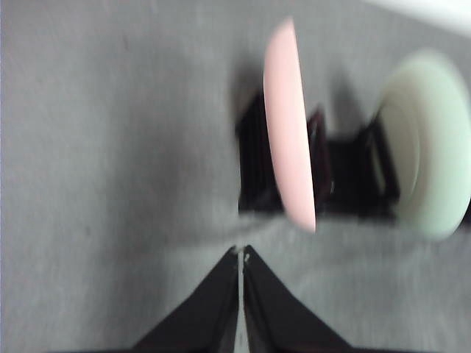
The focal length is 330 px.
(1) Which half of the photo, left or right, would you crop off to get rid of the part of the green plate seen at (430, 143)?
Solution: Right
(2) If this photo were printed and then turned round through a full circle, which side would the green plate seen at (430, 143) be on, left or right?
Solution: Right
